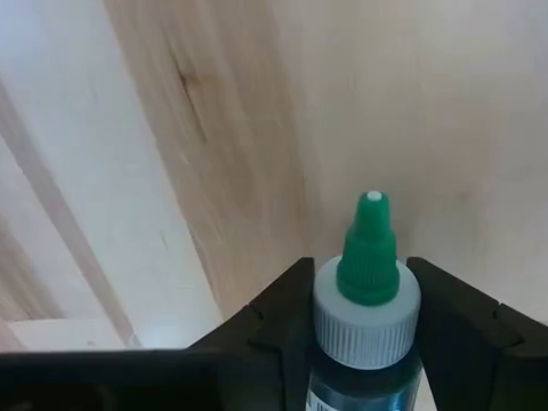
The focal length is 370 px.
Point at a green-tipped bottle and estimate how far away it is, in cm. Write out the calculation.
Location: (363, 296)
Edges: (314, 298), (419, 303)
Span in pixels = √((419 − 314)² + (303 − 298)²) = 105 px
Actual span ≈ 2.4 cm
Depth = focal length × actual span ÷ span in pixels = 370 × 2.4 ÷ 105 = 8.5 cm
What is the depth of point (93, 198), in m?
0.111
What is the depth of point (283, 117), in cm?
9.6
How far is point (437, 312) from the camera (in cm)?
8.1
